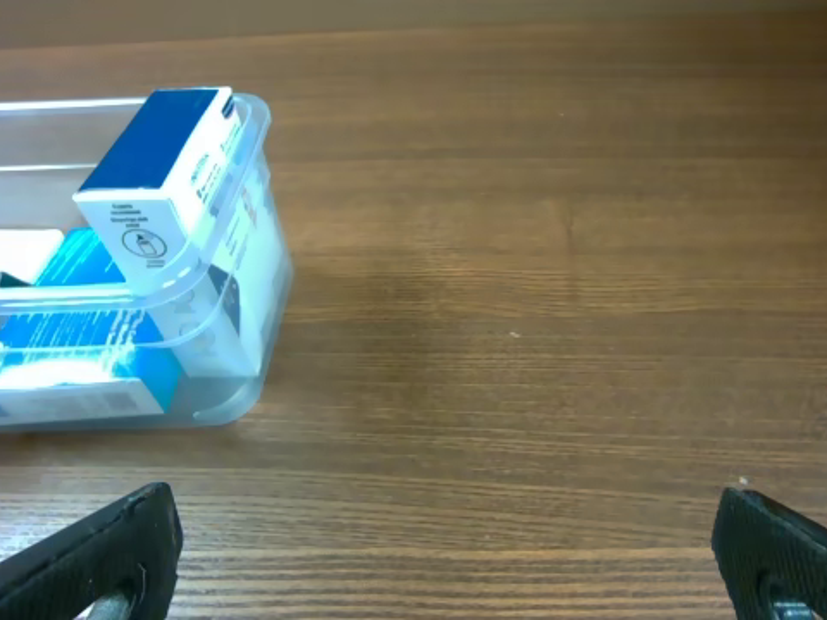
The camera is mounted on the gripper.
**Question:** In this image, how far are the gripper's fingertips from the container @ (43, 355)? No need to be exact.
**Answer:** Approx. 217 mm.

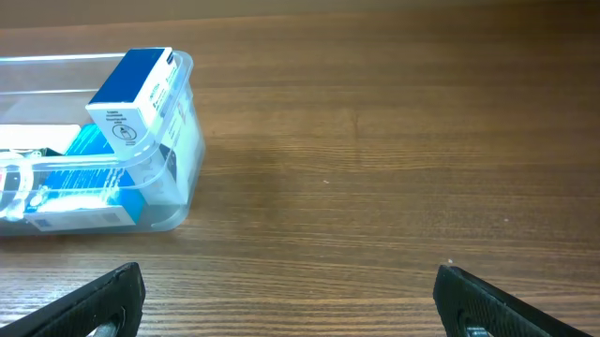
**Question:** In this image, how far are the gripper's fingertips from the container @ (51, 84)? No need to be exact.
**Answer:** Approx. 304 mm.

